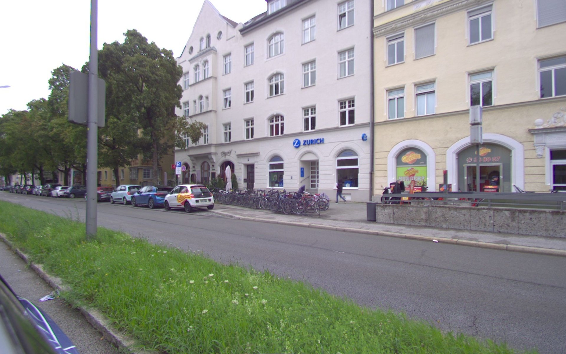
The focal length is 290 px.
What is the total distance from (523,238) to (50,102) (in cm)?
4522

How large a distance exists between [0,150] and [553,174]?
73.2 m

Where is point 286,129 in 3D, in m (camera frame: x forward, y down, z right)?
(24.86, -3.82, 0.62)

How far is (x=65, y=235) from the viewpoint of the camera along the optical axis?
5.79m

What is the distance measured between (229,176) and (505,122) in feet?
67.4

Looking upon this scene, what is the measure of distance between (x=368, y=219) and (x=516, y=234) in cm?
486

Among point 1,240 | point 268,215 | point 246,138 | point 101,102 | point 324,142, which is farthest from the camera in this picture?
point 246,138

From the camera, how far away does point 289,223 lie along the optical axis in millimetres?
11613

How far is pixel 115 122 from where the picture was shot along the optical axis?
76.4ft

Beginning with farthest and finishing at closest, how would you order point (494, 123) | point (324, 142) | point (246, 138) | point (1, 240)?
point (246, 138), point (324, 142), point (494, 123), point (1, 240)

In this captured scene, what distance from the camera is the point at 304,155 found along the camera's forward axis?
2369 cm

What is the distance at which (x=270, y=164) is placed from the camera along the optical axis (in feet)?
86.0

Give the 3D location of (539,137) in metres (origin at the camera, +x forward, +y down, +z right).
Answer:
(14.27, -1.82, 12.66)

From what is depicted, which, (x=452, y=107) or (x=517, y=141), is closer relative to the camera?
(x=517, y=141)

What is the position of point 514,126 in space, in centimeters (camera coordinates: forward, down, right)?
(1492, -246, 1196)

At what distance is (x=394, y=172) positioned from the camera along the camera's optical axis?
18.9 m

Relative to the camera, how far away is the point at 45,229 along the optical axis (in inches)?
263

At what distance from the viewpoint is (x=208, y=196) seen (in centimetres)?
1713

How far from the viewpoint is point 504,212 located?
27.8 feet

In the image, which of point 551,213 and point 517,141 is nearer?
point 551,213

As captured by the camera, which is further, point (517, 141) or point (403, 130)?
point (403, 130)

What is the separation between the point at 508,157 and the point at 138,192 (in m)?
22.7

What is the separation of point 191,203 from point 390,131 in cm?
1310
